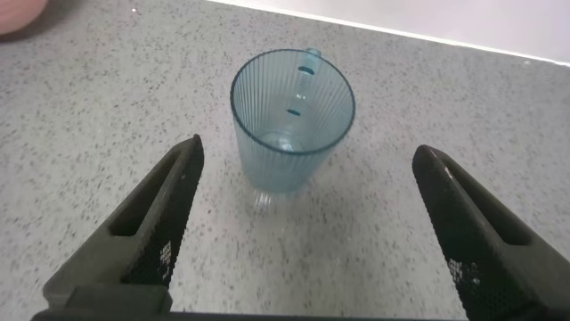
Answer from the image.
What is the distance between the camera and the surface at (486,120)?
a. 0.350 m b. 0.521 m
a
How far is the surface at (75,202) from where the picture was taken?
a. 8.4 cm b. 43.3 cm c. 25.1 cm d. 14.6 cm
c
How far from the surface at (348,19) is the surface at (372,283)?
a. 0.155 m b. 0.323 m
b
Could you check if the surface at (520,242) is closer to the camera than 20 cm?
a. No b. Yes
b
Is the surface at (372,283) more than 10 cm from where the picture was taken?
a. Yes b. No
a
